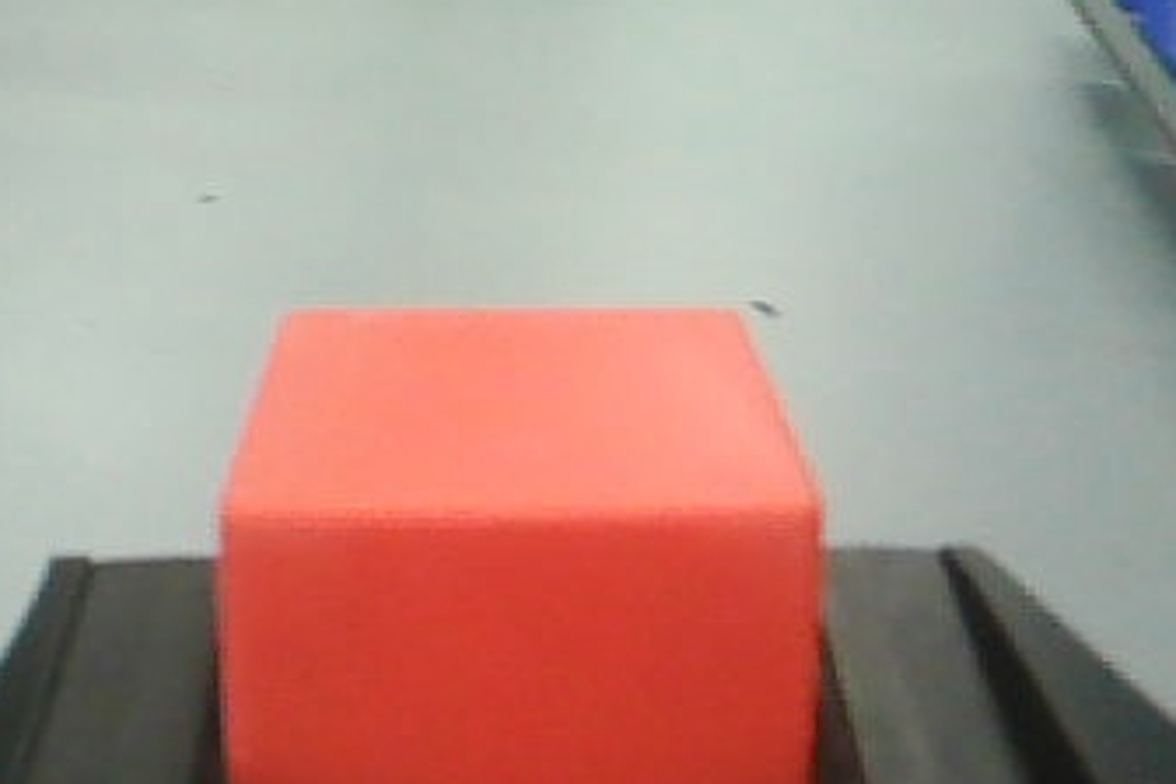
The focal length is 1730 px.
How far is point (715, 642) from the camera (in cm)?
10.1
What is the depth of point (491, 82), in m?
2.567
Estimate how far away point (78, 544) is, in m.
1.619
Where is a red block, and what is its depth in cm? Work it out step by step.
Position in the image: (519, 575)
Edge pixels: (225, 663), (817, 663)
Size in the image = 817 - 225 = 592 px
True size ≈ 3.5 cm
Distance from the camera = focal length * true size / size in the image = 1730 * 3.5 / 592 = 10.2 cm
